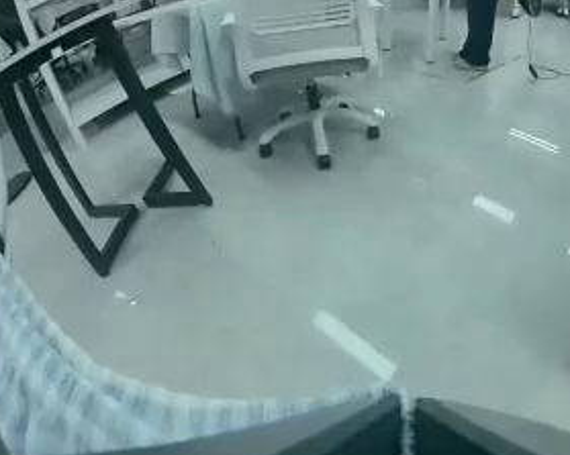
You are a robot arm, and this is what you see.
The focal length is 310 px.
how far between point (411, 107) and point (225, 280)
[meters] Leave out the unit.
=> 1.28
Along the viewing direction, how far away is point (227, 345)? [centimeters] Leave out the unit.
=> 83
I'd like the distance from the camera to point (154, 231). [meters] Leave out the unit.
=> 1.29
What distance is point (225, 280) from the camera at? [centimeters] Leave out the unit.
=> 100
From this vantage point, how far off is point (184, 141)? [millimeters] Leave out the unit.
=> 1770
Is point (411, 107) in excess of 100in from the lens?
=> no
